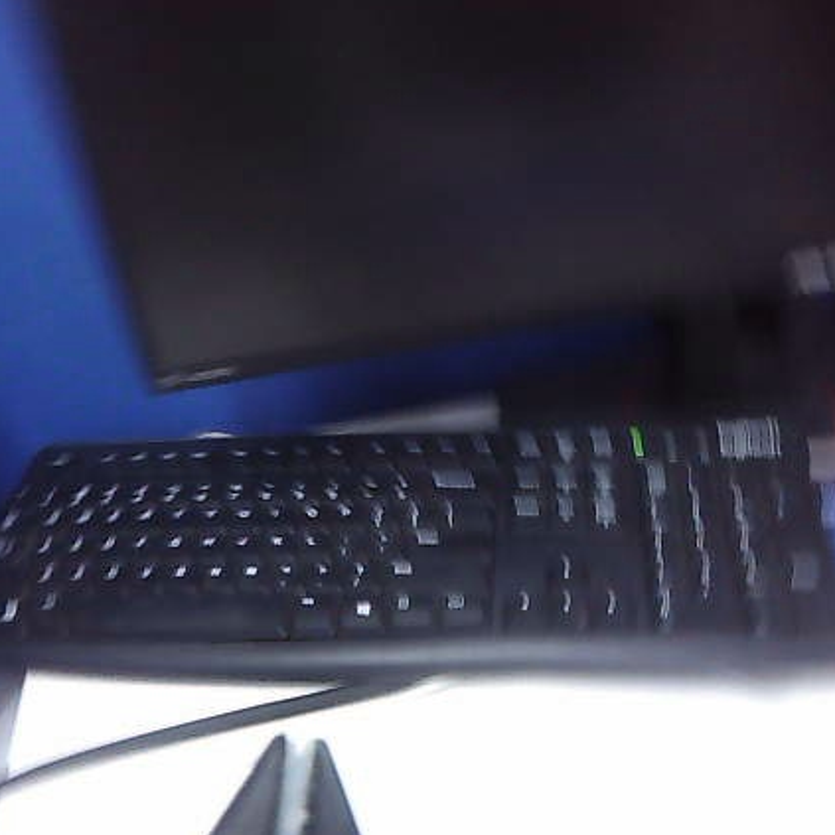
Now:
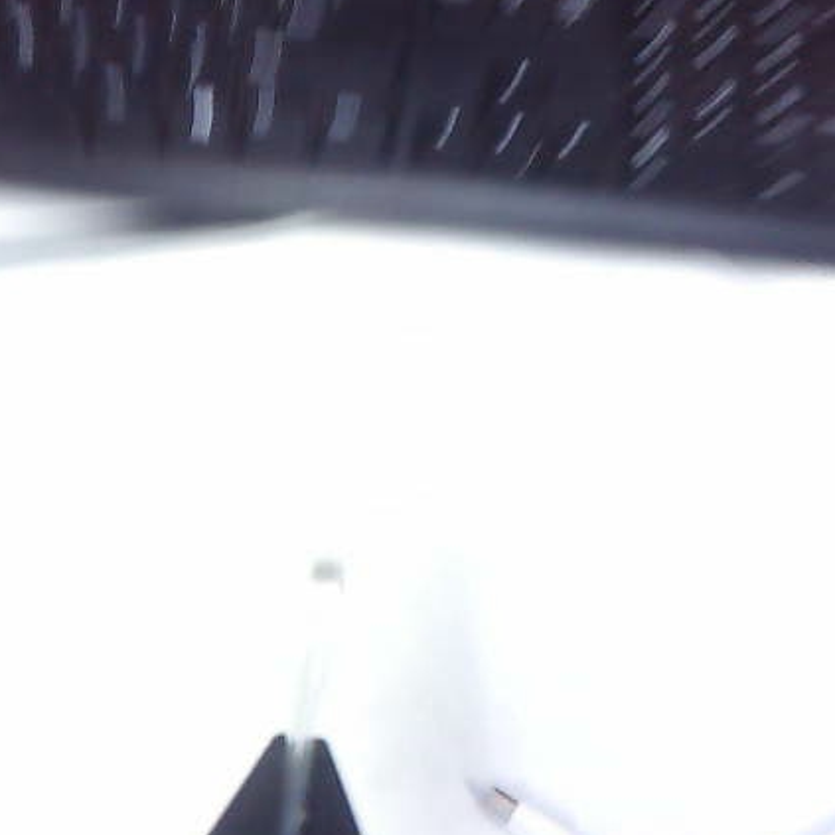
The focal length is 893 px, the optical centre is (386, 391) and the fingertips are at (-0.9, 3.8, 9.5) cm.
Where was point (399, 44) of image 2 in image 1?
[487, 556]
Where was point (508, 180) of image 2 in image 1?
[571, 637]
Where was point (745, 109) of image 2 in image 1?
[734, 572]
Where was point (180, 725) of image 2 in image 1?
out of view
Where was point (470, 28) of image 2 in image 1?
[534, 539]
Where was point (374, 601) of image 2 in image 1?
out of view
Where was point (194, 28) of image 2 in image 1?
[354, 563]
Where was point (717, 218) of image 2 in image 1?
[726, 647]
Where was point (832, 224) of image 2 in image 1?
[814, 643]
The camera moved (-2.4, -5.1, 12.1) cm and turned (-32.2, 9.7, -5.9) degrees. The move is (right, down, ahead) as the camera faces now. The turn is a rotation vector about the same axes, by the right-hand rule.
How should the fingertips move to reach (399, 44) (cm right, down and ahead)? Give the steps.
Match in image 1: (487, 556)
Lens distortion: small
With the camera's turn undone = (487, 556) rotated by (32.2, -9.7, 5.9) degrees = (342, 37)
Shift in x = 342 - 399 = -57 px
Pixels from centre = 342 - 386 = -44 px
Depth = (focal length × move right - pixels from centre × move ahead) / shift = (893 × (-2.4) - (-44) × 12.1) / (-57) = (-2143.2 - (-532.4)) / (-57) = -1610.8 / (-57) = 28.3 cm
Right of the camera = (x - centre x) × depth / focal length = (399 - 386) × 28.3 / 893 = 0.4 cm
Down from the camera = (y - centre y) × depth / focal length = (44 - 391) × 28.3 / 893 = -11.0 cm
Offset = (right, down, depth) - fingertips = (0.4, -11.0, 28.3) - (-0.9, 3.8, 9.5) = (1.3, -14.8, 18.8) cm
Is that point where the fingertips would close? no
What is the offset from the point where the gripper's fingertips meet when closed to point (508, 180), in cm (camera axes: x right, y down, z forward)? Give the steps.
Match in image 1: (571, 637)
Lens distortion: small
With the camera's turn undone = (571, 637) rotated by (32.2, -9.7, 5.9) degrees = (415, 131)
Shift in x = 415 - 508 = -93 px
Pixels from centre = 415 - 386 = 29 px
Depth = (focal length × move right - pixels from centre × move ahead) / shift = (893 × (-2.4) - 29 × 12.1) / (-93) = (-2143.2 - 350.9) / (-93) = -2494.1 / (-93) = 26.8 cm
Right of the camera = (x - centre x) × depth / focal length = (508 - 386) × 26.8 / 893 = 3.7 cm
Down from the camera = (y - centre y) × depth / focal length = (180 - 391) × 26.8 / 893 = -6.3 cm
Offset = (right, down, depth) - fingertips = (3.7, -6.3, 26.8) - (-0.9, 3.8, 9.5) = (4.6, -10.1, 17.3) cm
Is that point where the fingertips would close? no
